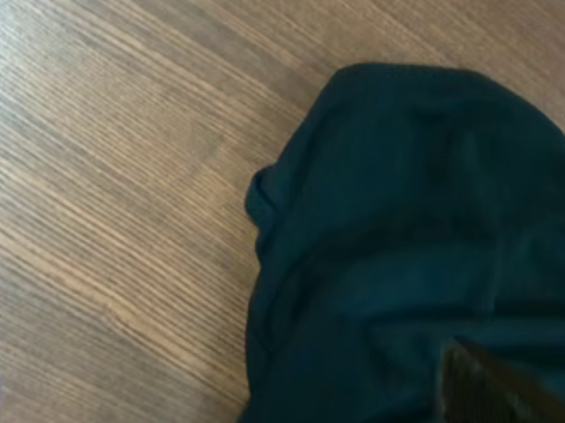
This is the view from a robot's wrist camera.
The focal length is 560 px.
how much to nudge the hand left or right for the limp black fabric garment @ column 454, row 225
From here, 11.9 centimetres to the right.
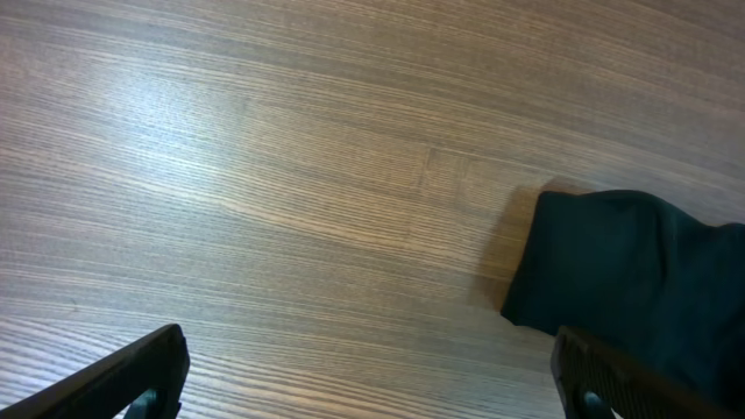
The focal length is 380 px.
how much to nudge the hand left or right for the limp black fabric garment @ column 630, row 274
From here, 23.7 centimetres to the right.
